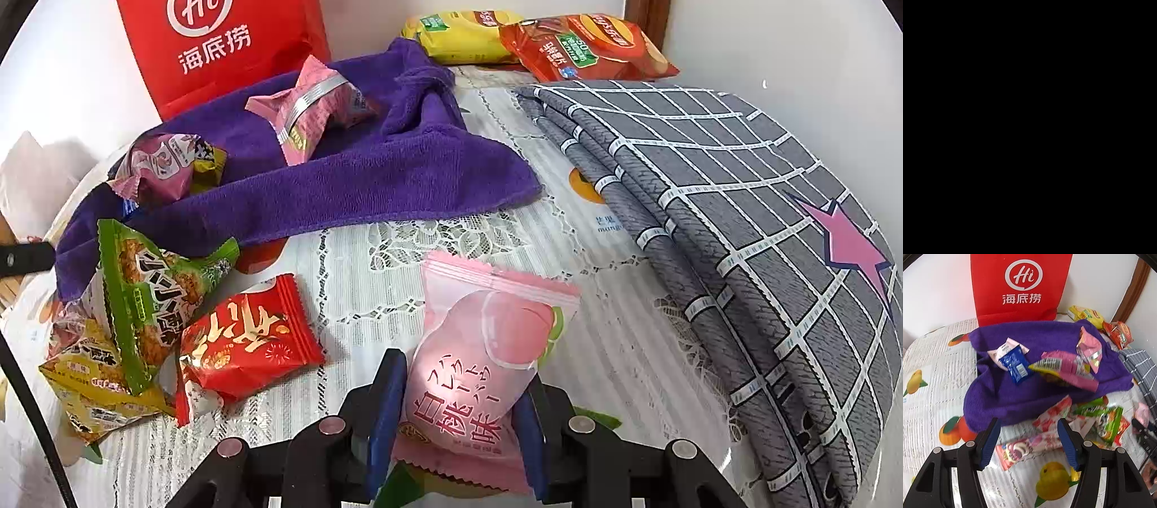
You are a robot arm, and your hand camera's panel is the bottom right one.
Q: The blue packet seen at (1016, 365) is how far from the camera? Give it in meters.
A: 0.205 meters
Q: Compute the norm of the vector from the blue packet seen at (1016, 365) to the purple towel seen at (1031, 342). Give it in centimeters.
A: 9.8 centimeters
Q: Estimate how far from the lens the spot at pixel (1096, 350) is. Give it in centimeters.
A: 23.0 centimeters
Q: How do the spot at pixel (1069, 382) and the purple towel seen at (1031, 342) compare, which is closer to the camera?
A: the spot at pixel (1069, 382)
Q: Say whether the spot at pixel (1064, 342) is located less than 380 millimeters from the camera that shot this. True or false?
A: true
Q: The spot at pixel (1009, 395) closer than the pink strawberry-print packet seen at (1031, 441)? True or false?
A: false
